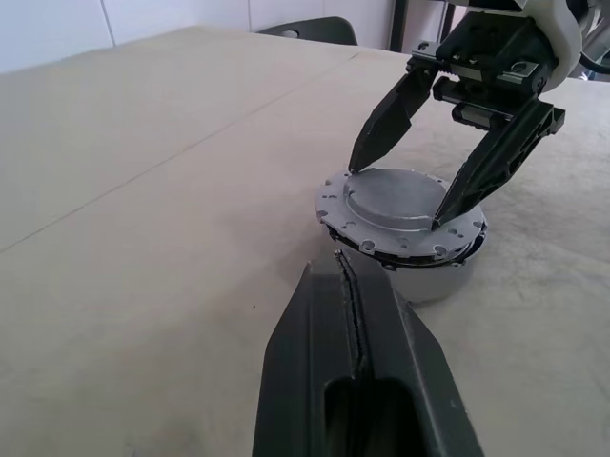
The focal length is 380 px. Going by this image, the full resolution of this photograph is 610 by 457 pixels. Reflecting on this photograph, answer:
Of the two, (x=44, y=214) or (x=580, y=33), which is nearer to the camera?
(x=580, y=33)

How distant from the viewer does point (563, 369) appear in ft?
0.54

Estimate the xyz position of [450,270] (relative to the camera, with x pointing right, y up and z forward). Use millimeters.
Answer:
(73, -21, 187)

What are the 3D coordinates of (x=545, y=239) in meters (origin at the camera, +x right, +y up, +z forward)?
(0.152, -0.006, 0.234)

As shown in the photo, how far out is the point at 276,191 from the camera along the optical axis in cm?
27.6

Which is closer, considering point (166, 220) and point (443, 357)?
point (443, 357)

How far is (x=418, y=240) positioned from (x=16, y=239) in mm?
244

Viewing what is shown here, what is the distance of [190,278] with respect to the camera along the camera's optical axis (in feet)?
0.68

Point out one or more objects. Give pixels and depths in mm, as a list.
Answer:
- motor housing (435, 277): 187 mm

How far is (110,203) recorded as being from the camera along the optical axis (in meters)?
0.27

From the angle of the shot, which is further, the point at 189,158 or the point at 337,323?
the point at 189,158

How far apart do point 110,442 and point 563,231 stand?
0.27m

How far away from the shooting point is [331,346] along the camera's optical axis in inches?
2.40

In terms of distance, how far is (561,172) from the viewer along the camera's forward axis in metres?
0.30

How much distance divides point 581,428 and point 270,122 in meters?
0.33

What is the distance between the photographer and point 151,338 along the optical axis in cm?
17.7

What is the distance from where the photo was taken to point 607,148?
1.101 feet

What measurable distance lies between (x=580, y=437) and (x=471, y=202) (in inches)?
4.03
